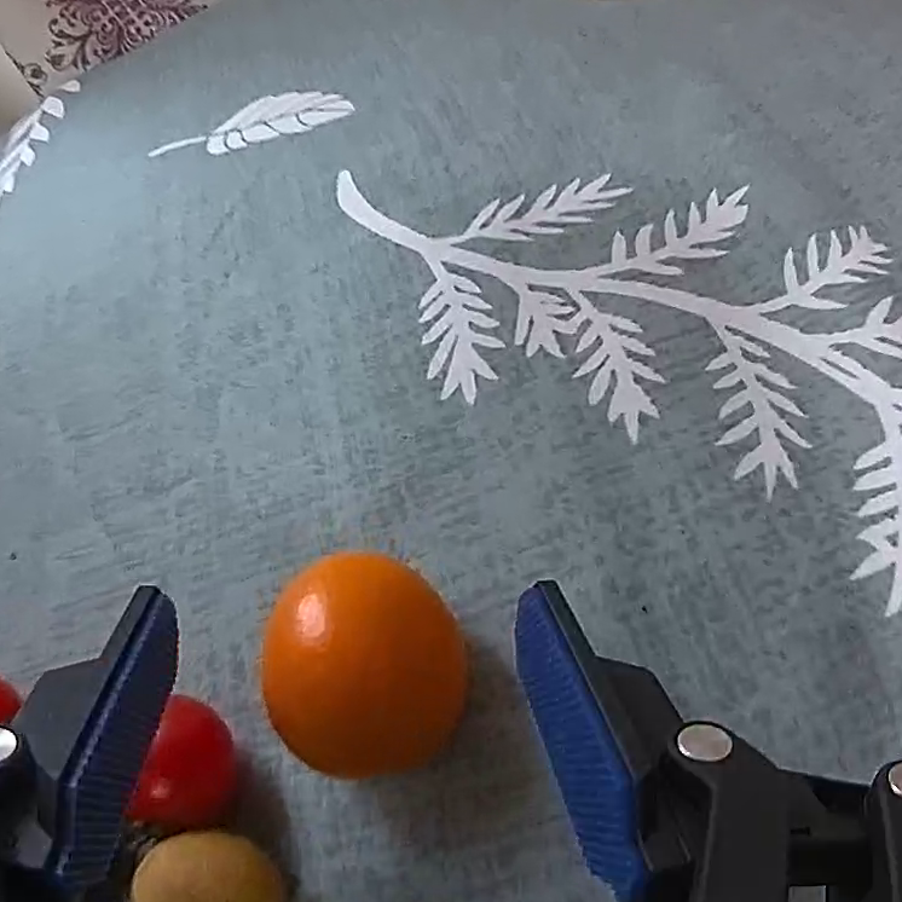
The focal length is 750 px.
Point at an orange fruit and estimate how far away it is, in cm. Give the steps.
Pixel: (363, 655)
Endpoints: (261, 665), (466, 665)
Span in pixels = 466 - 261 = 205 px
Real span ~ 3.5 cm
Depth = focal length * real span / span in pixels = 750 * 3.5 / 205 = 12.8 cm
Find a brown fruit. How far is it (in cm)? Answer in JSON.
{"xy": [208, 896], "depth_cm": 10.9}
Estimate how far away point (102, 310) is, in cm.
26.6
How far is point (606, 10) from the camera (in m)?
0.255
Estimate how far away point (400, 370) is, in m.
0.188
